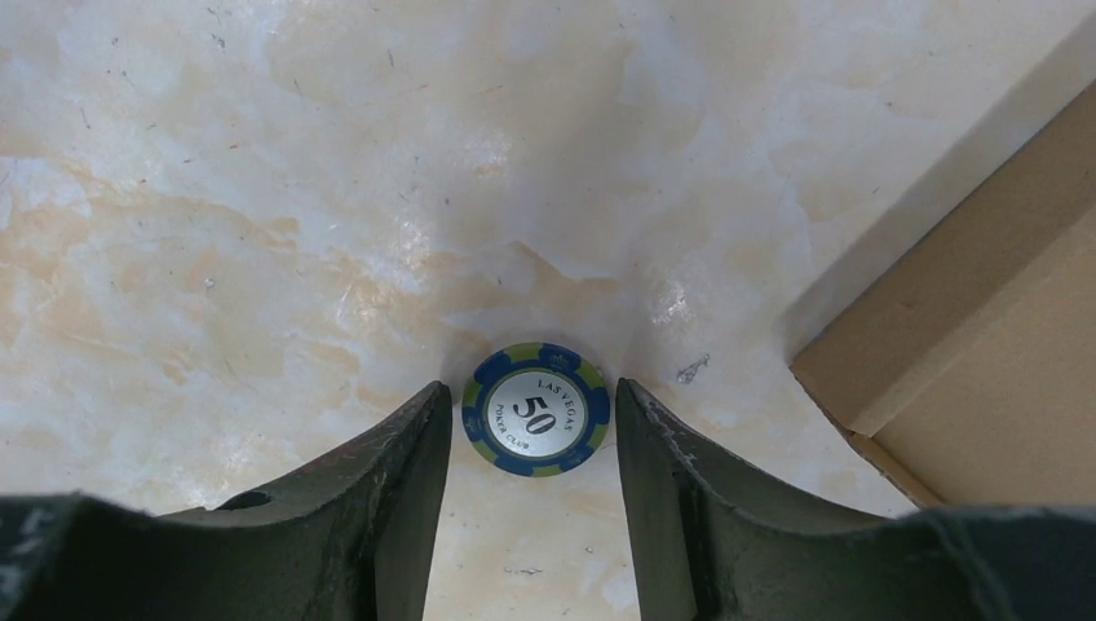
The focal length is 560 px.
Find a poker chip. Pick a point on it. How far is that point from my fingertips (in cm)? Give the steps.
Where the fingertips would meet: pixel (533, 391), depth ≈ 14.9 cm
Poker chip: pixel (534, 408), depth ≈ 14.5 cm
Ahead = object depth - fingertip depth = 14.5 - 14.9 = -0.4 cm
Right of the fingertips ≈ 0.0 cm
Down from the fingertips ≈ 0.4 cm
Straight-line distance = √(ahead² + right² + down²) = √((-0.4)² + 0.0² + 0.4²) = 0.6 cm
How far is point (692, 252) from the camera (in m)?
0.138
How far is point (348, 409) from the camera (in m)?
0.153
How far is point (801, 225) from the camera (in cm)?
13.6
